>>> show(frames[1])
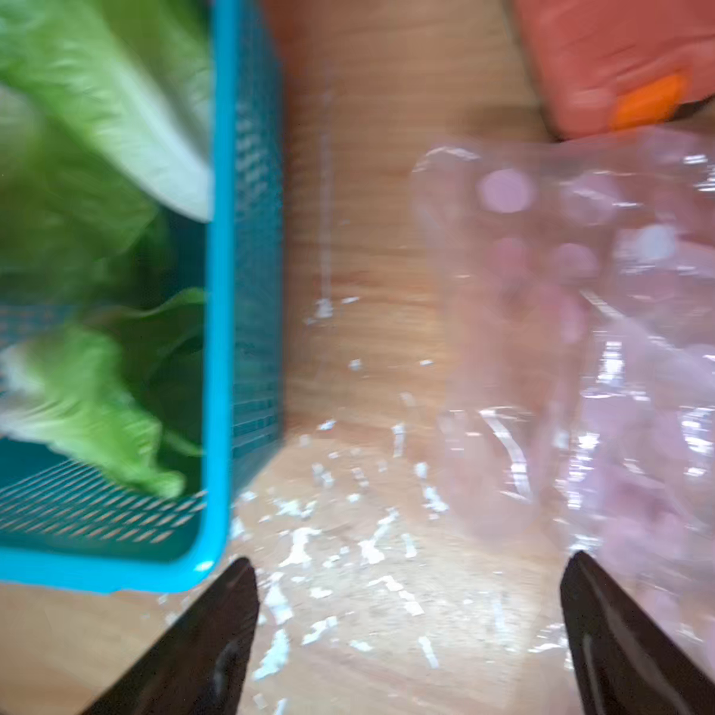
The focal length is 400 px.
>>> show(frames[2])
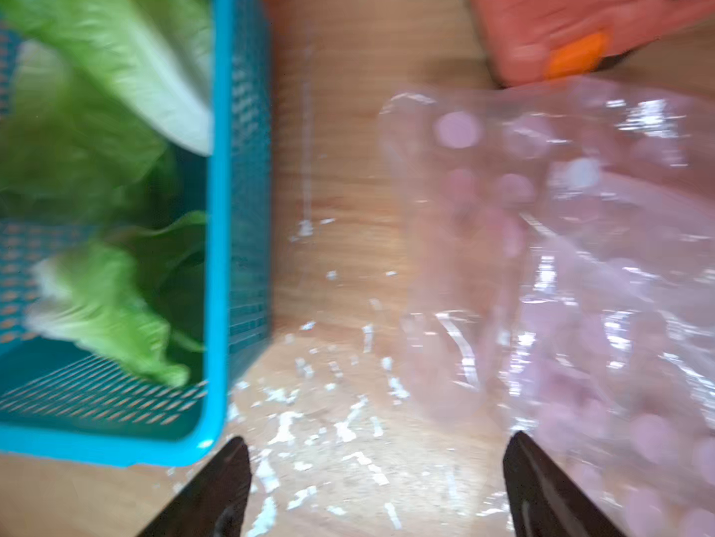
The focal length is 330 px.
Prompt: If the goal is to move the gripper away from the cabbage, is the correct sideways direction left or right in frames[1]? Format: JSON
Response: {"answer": "right"}

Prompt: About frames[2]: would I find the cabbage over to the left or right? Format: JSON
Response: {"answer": "left"}

